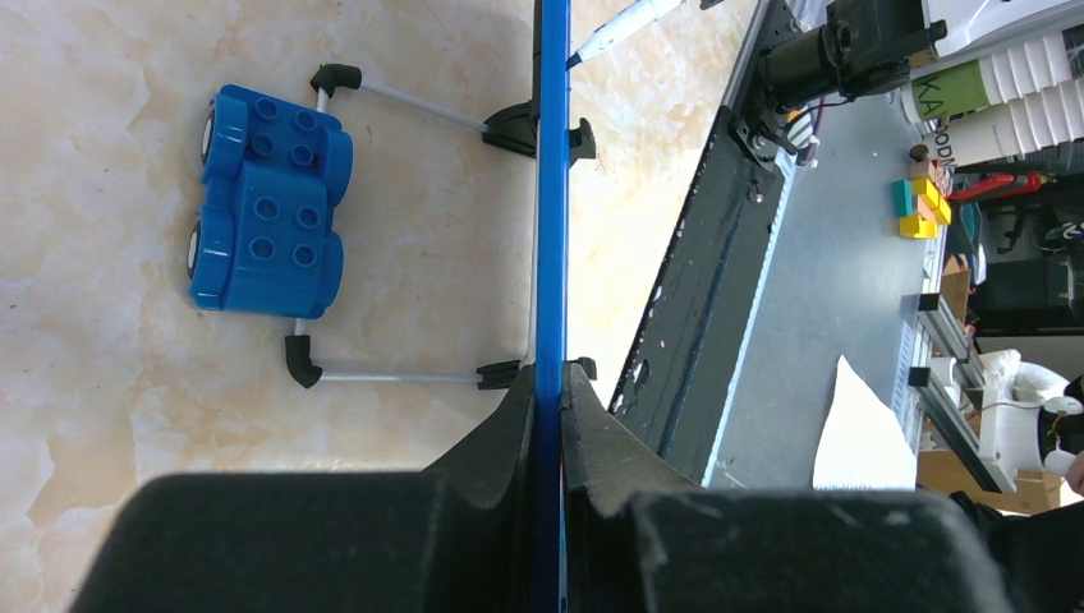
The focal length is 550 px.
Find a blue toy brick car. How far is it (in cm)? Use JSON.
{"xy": [265, 245], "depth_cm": 21.6}
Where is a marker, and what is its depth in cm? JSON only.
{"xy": [627, 28], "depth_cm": 18.5}
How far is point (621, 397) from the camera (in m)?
0.398
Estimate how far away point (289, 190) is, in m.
0.224
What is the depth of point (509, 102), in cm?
34.8
